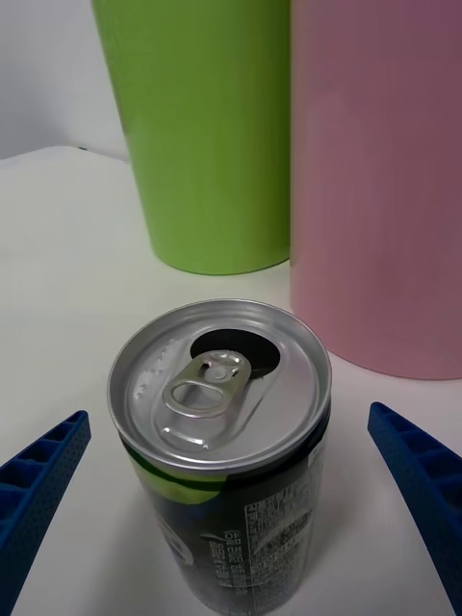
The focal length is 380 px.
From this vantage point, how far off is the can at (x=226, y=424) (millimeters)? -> about 80 millimetres
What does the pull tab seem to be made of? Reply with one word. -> Metal
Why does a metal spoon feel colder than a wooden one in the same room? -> Metal conducts heat away from your hand faster than wood does.
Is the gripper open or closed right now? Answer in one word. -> Open
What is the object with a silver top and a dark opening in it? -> An opened drink can
